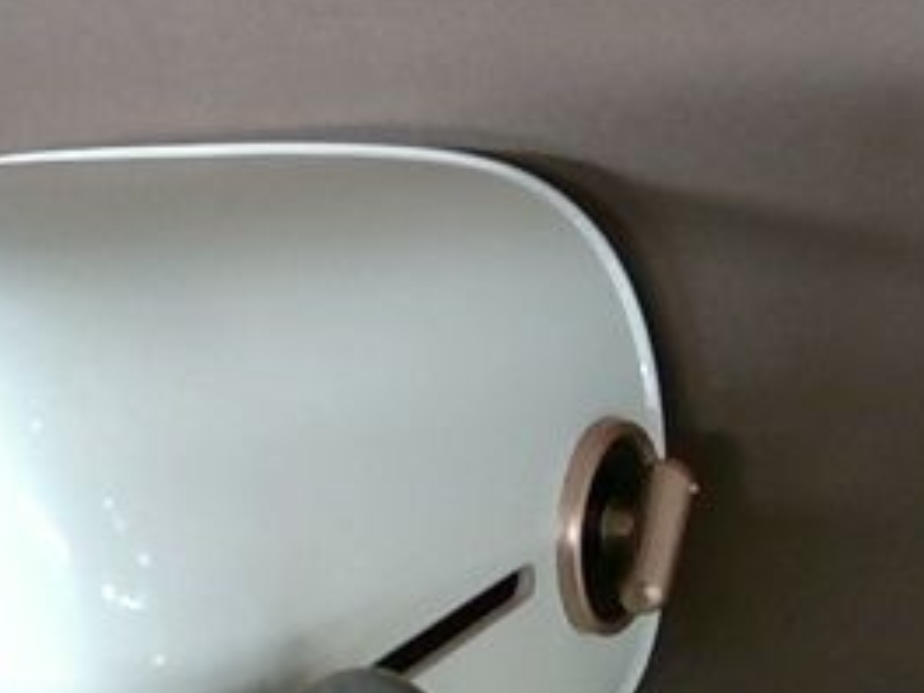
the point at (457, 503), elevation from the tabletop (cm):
9.1
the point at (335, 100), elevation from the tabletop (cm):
0.0
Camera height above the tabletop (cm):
25.9
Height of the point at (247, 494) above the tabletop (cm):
13.3
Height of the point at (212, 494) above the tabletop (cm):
13.7
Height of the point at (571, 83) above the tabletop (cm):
0.0
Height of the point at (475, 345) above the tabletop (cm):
7.0
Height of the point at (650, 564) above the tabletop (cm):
4.5
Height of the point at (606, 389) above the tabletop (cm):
3.3
